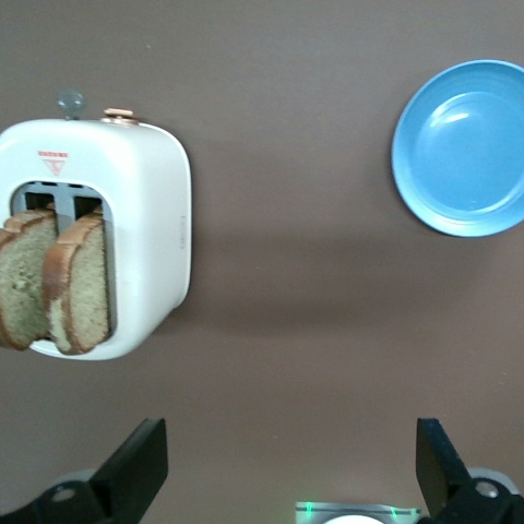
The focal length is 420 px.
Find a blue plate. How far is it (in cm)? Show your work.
Location: (480, 144)
Edge pixels: (478, 60), (478, 236)
Apparent size = 236 - 60 = 176 px
True size ~ 19.9 cm
Depth = focal length * true size / apparent size = 420 * 19.9 / 176 = 47.5 cm
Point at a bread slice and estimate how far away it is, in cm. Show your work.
Location: (7, 268)
Edge pixels: (5, 346), (17, 214)
Apparent size = sqrt((17 - 5)**2 + (346 - 214)**2) = 133 px
True size ~ 10.6 cm
Depth = focal length * true size / apparent size = 420 * 10.6 / 133 = 33.5 cm
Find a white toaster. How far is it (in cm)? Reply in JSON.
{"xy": [121, 164], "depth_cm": 36.1}
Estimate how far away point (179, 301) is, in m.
0.528
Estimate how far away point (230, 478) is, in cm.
64.5
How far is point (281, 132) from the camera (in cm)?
50.5
